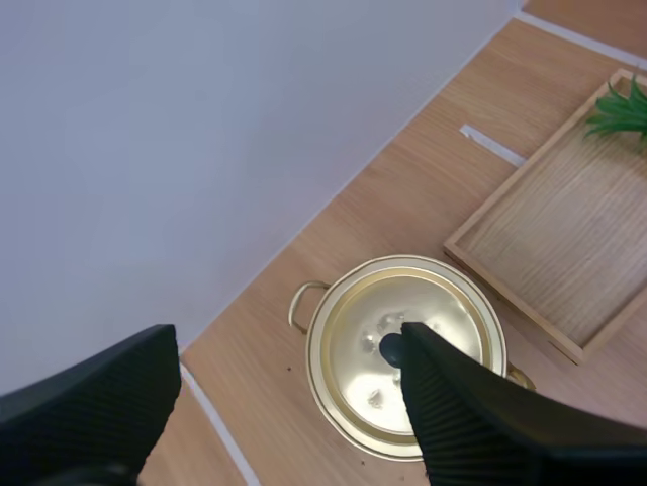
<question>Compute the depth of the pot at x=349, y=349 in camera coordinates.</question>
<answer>0.353 m</answer>
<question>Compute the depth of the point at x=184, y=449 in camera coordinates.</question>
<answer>0.452 m</answer>
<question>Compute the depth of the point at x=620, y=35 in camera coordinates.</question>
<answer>0.438 m</answer>
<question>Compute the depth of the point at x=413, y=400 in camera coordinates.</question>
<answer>0.103 m</answer>
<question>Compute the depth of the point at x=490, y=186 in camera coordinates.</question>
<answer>0.432 m</answer>
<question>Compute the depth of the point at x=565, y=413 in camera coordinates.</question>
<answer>0.063 m</answer>
